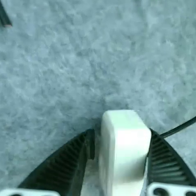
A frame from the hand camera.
How far does the camera sit from pixel (5, 181) (millimetres)?
Answer: 118 millimeters
How far does the camera sit from pixel (194, 157) (millimetres)?
Answer: 133 millimeters
How far does the camera sit from the white block at (123, 151) (millimetres)?
Answer: 93 millimeters
